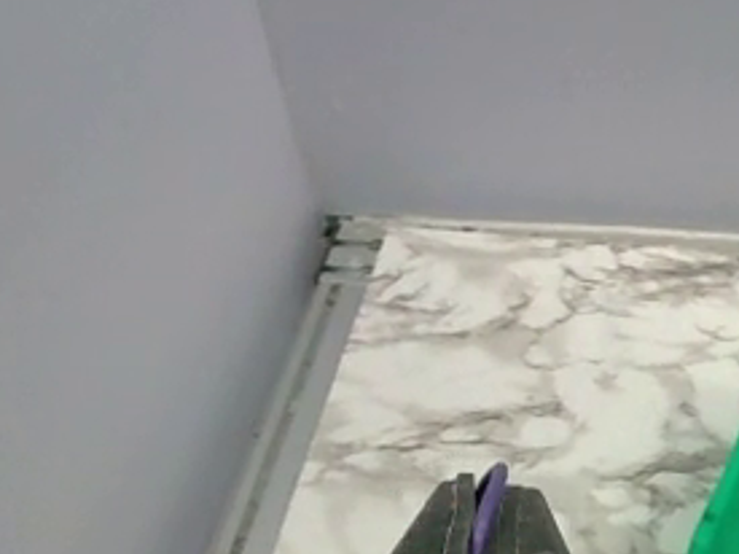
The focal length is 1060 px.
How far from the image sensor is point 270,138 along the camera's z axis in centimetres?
80.3

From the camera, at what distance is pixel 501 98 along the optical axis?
77.9cm

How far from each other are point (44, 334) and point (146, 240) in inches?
4.23

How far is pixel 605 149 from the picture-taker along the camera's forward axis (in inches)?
30.78

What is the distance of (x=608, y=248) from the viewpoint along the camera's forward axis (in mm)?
808

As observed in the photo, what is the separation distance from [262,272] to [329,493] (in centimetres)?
18.6

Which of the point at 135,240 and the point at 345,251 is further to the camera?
the point at 345,251

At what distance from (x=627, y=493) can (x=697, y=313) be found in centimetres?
16.5

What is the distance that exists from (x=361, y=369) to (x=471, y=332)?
0.277ft

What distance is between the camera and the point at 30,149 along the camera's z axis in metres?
0.55

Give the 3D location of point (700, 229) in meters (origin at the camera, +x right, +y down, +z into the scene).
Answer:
(0.259, -0.038, 0.806)

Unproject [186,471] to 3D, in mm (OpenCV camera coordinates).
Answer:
(-117, 127, 700)

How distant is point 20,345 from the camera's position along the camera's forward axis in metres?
0.54

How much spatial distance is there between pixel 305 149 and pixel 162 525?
33.1cm

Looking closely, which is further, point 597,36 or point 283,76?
point 283,76

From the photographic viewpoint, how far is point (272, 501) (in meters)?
0.71

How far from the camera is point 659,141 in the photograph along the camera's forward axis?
76.4 cm

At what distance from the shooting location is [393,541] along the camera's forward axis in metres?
0.66

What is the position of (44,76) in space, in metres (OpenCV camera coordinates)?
(-0.155, -0.096, 0.552)

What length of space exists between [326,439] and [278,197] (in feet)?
0.65

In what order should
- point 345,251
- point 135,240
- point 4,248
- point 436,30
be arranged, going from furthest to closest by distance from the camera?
1. point 345,251
2. point 436,30
3. point 135,240
4. point 4,248

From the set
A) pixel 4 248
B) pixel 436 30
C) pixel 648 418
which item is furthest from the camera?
pixel 436 30

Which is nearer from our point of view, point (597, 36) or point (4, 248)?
point (4, 248)
